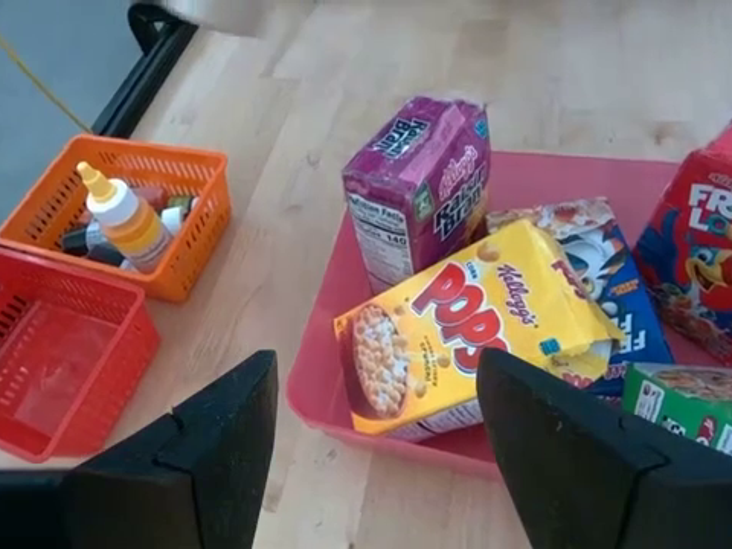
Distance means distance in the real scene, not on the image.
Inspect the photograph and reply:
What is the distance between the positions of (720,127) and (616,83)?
83 mm

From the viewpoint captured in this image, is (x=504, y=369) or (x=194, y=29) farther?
(x=194, y=29)

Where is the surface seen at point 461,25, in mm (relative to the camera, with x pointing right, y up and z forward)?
(92, 243, 489)

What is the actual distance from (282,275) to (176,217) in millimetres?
92

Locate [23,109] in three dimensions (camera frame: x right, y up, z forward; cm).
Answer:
(-146.2, 70.7, 199.3)

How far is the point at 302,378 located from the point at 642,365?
0.16m

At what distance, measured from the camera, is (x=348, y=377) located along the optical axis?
0.27 metres

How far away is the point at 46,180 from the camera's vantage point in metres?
0.37

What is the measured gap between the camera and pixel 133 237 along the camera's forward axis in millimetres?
303

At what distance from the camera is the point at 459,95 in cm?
43.6

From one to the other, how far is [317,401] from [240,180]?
0.23 meters

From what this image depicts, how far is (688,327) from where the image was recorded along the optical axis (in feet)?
0.94

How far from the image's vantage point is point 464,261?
0.834ft

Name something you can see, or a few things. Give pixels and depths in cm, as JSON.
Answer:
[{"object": "yellow box", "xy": [470, 330], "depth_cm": 23.8}, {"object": "purple box", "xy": [417, 168], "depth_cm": 23.1}]

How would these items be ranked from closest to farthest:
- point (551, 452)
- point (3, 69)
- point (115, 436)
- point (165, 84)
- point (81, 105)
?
point (551, 452), point (115, 436), point (165, 84), point (81, 105), point (3, 69)

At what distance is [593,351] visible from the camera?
0.22m

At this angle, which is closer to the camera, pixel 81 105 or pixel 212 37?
pixel 212 37

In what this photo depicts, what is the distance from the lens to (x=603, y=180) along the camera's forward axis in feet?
1.00
